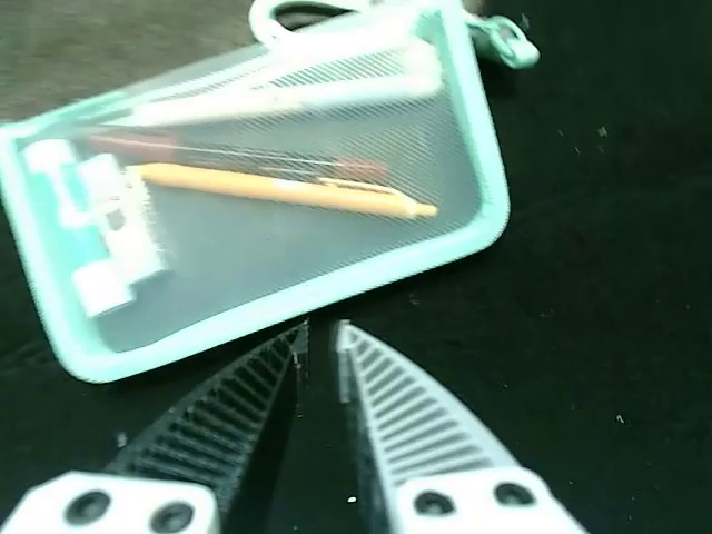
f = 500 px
Prompt: Range to the spot at pixel (602, 269)? Reply in plain English.
Response: It's 25.3 centimetres away.

Prompt: i need the depth for the spot at pixel (195, 63)
Reply in plain English.
Response: Looks like 23.7 centimetres.

Prompt: Can you estimate how far the spot at pixel (94, 136) is from the spot at pixel (195, 63)? Reply in plain English.
Response: I'd say 5.8 centimetres.

Prompt: Determine whether the spot at pixel (46, 237) is positioned at a distance of less than 9.8 centimetres from the camera.
Response: Nope.

Prompt: Give the depth of the spot at pixel (570, 255) relative to the camera. Reply in plain English.
Response: Roughly 25.2 centimetres.

Prompt: camera to the spot at pixel (306, 117) distance pls
Reply in plain English.
Response: Maybe 23.9 centimetres.

Prompt: Give the depth of the spot at pixel (94, 136) relative to the camera. Reply in plain English.
Response: Roughly 23.6 centimetres.

Prompt: Can you estimate how far the spot at pixel (306, 117) is from the spot at pixel (145, 32)? Reply in plain English.
Response: Approximately 8.3 centimetres.

